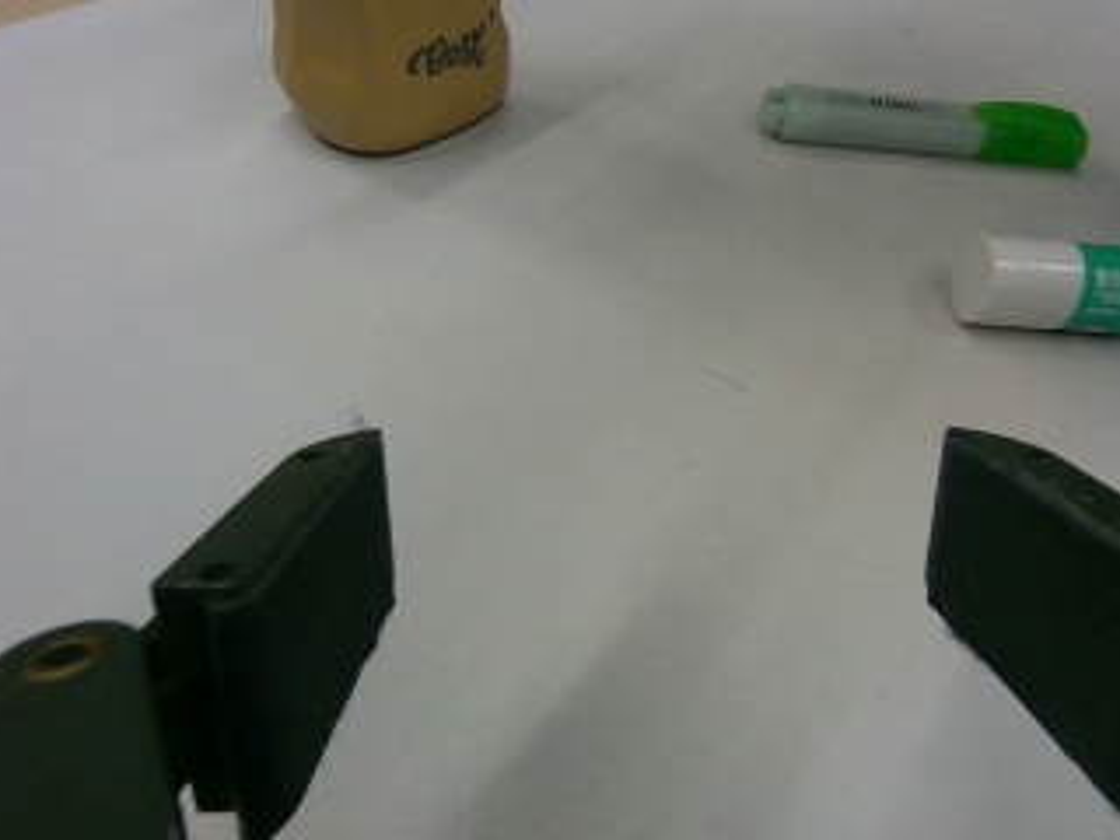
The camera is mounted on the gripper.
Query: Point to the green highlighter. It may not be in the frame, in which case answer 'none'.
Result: (918,124)
